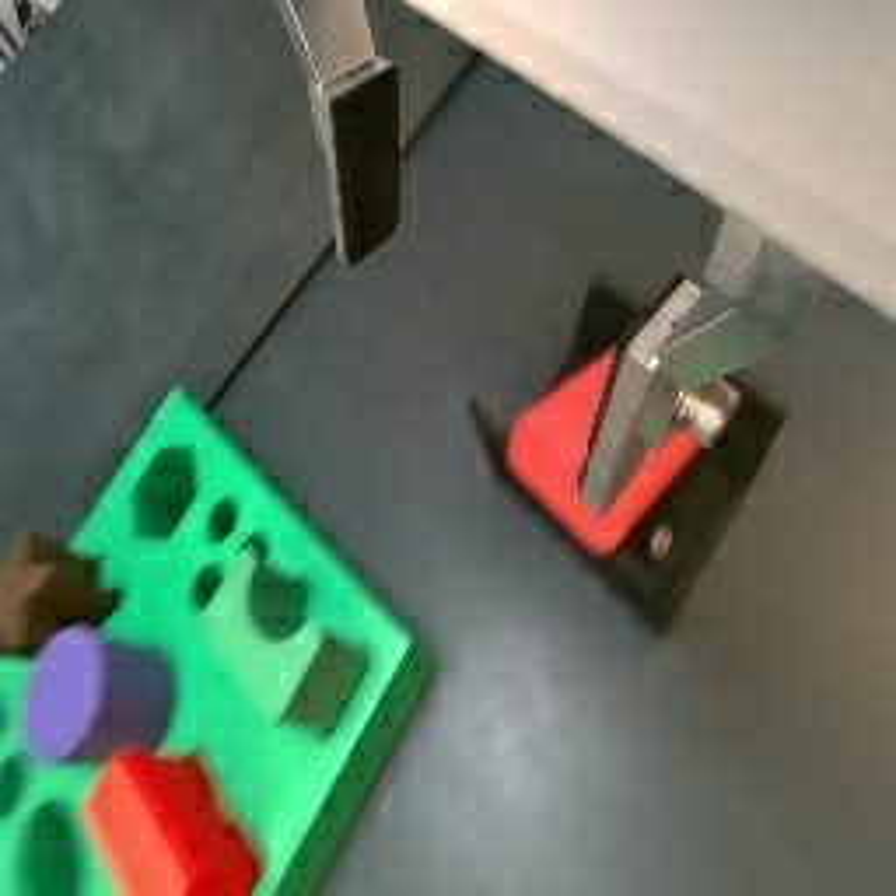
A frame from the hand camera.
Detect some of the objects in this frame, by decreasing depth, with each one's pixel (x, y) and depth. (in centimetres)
1. green shape sorter board: [187, 498]; 40.5 cm
2. brown star block: [47, 589]; 30.2 cm
3. purple cylinder: [92, 698]; 26.6 cm
4. light green block: [257, 621]; 25.8 cm
5. red block: [547, 449]; 25.6 cm
6. red block: [159, 827]; 23.5 cm

